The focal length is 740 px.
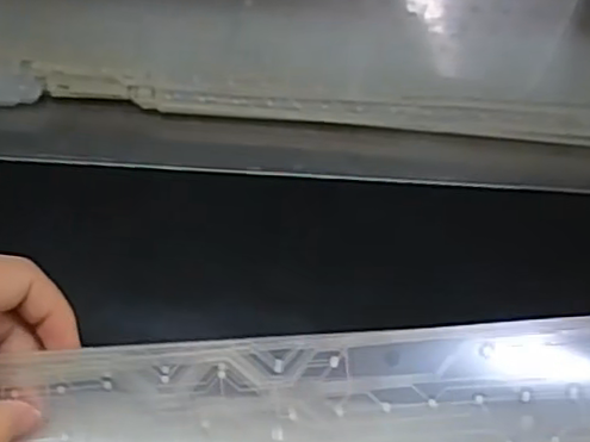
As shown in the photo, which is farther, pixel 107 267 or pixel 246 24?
pixel 246 24

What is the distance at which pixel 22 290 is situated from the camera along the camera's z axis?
27.5 centimetres

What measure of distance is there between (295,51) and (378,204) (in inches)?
4.09

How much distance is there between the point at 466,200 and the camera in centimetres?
41.5

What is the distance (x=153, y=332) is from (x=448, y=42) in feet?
0.808

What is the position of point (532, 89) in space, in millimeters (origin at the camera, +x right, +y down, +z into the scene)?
(131, -72, 431)

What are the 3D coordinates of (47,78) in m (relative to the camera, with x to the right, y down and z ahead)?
(-0.140, -0.080, 0.408)

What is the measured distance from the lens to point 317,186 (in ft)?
1.312

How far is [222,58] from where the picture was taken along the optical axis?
42.0 centimetres

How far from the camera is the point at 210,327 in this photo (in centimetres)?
35.1

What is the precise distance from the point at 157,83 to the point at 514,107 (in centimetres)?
19.8

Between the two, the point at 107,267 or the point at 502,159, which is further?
the point at 502,159

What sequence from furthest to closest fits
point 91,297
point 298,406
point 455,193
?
point 455,193
point 91,297
point 298,406

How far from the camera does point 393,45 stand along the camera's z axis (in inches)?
17.51

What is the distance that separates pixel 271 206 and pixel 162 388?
132 mm

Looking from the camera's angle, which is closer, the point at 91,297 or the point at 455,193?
the point at 91,297

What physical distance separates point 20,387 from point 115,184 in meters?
0.146

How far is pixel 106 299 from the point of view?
360 mm

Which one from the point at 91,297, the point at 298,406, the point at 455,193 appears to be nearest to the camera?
the point at 298,406

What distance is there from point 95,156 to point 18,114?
50 millimetres

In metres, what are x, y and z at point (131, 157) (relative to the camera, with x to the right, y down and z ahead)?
(-0.092, -0.035, 0.409)

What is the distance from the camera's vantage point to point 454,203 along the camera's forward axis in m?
0.413

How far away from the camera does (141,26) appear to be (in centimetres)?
42.8
